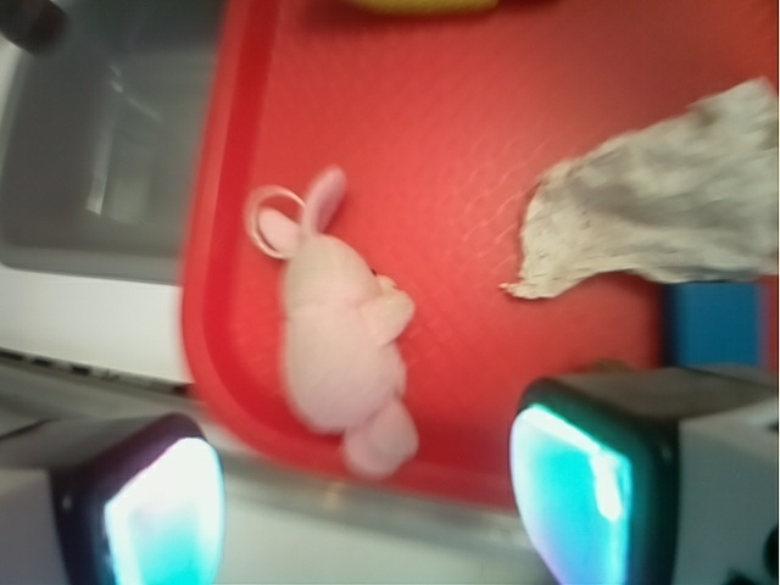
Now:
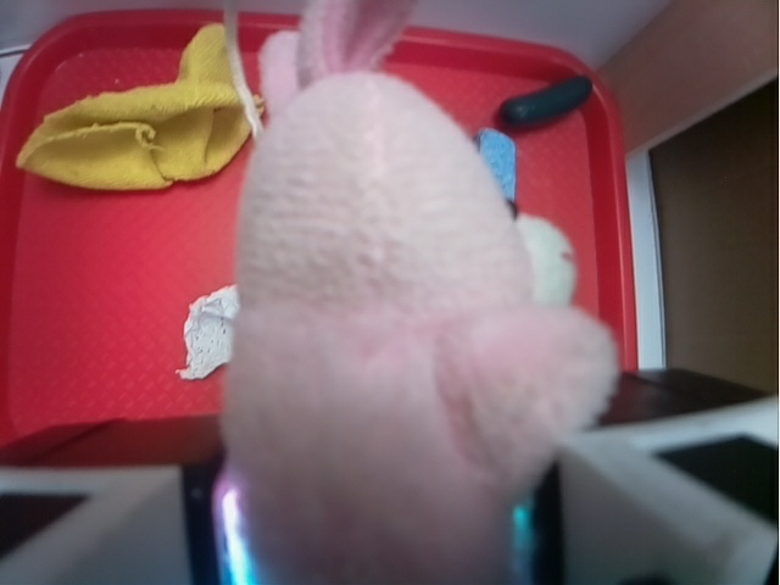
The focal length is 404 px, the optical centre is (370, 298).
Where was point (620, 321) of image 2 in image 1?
out of view
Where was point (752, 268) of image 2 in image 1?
out of view
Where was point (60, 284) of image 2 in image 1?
[345, 149]
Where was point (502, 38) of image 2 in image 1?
out of view
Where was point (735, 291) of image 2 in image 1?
out of view
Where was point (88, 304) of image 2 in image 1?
[381, 176]
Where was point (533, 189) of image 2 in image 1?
out of view
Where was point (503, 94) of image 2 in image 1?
out of view
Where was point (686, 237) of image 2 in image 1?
out of view
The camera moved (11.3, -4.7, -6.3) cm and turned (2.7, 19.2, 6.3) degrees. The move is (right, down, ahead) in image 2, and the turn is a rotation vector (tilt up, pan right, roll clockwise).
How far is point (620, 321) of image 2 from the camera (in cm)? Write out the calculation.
In image 1: out of view, so can't triangulate
Depth ≈ 27.5 cm
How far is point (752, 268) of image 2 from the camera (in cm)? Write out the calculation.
In image 1: out of view, so can't triangulate
Depth ≈ 23.0 cm
